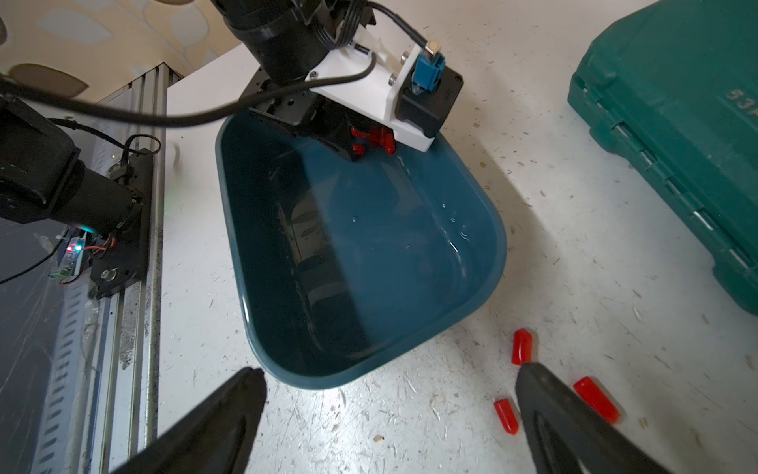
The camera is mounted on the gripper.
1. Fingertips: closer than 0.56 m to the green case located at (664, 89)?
yes
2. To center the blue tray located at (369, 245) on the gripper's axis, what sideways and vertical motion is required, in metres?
left 0.015 / down 0.031
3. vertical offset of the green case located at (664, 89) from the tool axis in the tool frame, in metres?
up 0.089
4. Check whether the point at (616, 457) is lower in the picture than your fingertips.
yes
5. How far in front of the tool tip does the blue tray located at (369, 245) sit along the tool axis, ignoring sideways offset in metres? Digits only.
0.151
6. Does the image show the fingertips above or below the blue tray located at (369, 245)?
below
